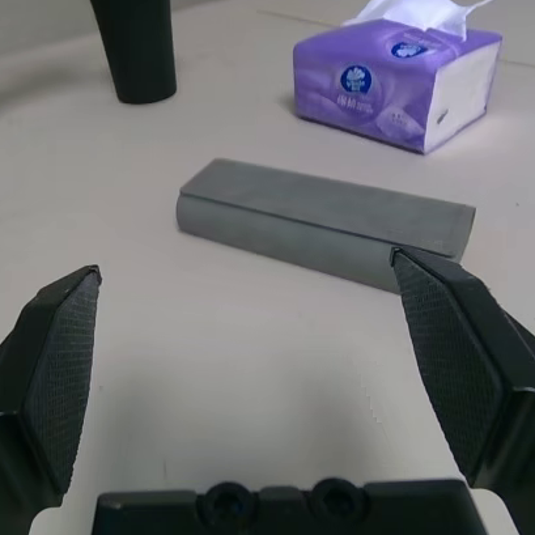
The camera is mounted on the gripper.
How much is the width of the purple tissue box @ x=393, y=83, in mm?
83 millimeters
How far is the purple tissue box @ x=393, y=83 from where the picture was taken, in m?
0.350 meters
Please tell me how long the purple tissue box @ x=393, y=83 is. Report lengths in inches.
5.7 inches
